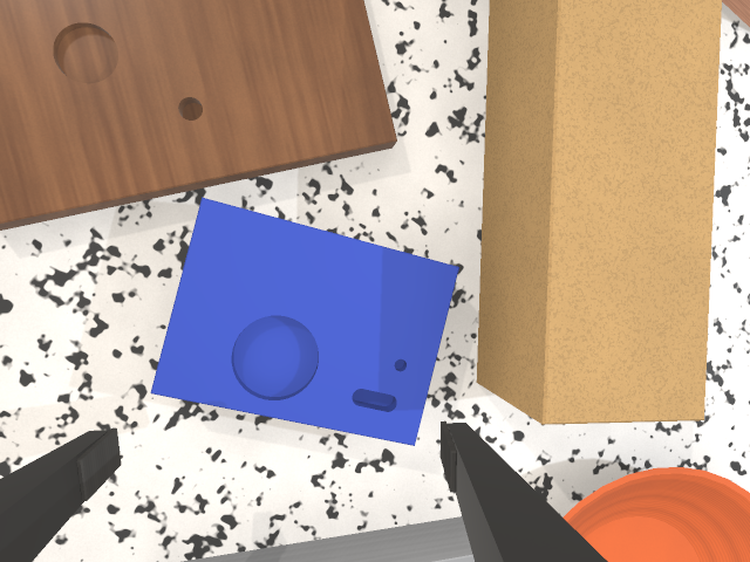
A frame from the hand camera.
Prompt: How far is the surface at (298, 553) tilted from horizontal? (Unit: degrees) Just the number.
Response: 90

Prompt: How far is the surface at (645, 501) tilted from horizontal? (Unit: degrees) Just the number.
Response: 31

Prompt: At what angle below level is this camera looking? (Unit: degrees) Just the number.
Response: 81

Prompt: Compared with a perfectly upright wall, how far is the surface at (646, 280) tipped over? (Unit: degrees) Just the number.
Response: 90

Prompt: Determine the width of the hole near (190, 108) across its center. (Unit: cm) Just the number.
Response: 1

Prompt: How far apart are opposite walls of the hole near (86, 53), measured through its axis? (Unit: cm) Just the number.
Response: 2

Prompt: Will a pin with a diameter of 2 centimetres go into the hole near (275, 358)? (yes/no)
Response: Yes

